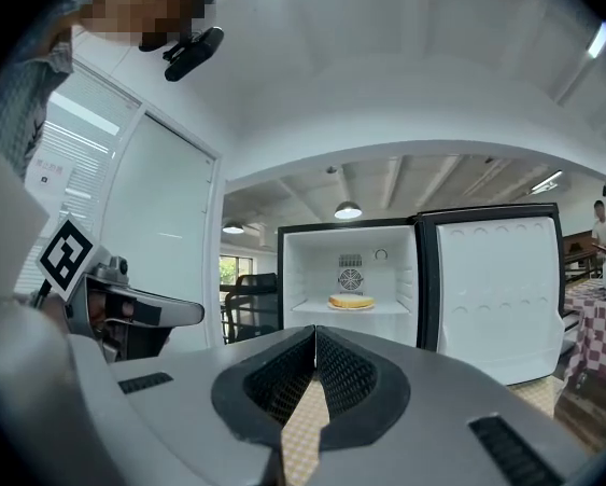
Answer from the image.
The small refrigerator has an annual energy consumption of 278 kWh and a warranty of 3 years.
Which one is more in the foreground, pixel column 248, row 198 or pixel column 245, row 278? Pixel column 245, row 278
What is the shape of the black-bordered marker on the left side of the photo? The marker is square and is turned so that it appears as a diamond.
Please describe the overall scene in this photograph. A gripper with dark textured fingers points towards a small open refrigerator that holds a yellowish food item on a white plate. The surrounding room has white walls, a pale beamed ceiling and hanging lamps. A person stands at the far right near a table with a checked covering, and another person is partly visible at the upper left.
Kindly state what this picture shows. The picture shows a wide-angle view from a gripper facing an open small refrigerator with a piece of food inside, in a bright white room.
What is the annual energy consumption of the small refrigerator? 278 kWh
